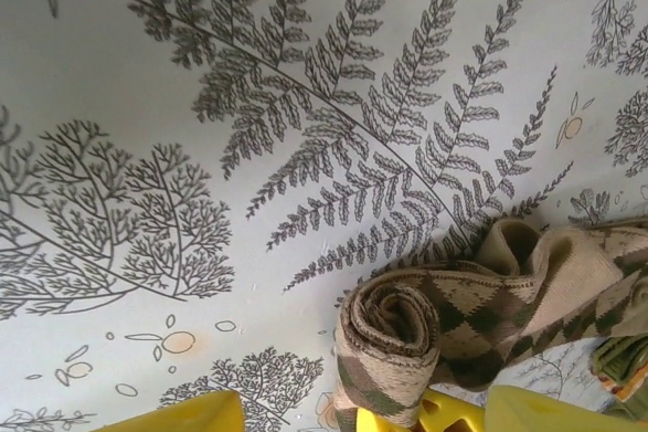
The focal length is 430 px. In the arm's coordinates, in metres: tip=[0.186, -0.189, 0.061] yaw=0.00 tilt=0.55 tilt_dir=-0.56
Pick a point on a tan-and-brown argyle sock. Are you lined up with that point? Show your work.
Tan-and-brown argyle sock: at (409, 330)
Where the gripper would land: (285, 270)
Offset right in the picture ≈ 0.028 m
Offset up in the picture ≈ -0.017 m
Picture right, in the arm's axes = (cos(yaw), sin(yaw)) = (cos(0.00), sin(0.00)) = (1.000, 0.000)
Picture up, in the arm's axes = (-sin(yaw), cos(yaw)) = (0.000, 1.000)
Move = offset right × picture right + offset up × picture up = 0.028 × (1.000, 0.000) + (-0.017) × (0.000, 1.000) = (0.028, -0.017) m
New position = tip + move = (0.186, -0.189) + (0.028, -0.017) = (0.214, -0.206) m
Distance to move = √(0.028² + (-0.017)²) = 0.033 m
Lined up (within 0.02 m)? 0.033 ≥ 0.02, so no
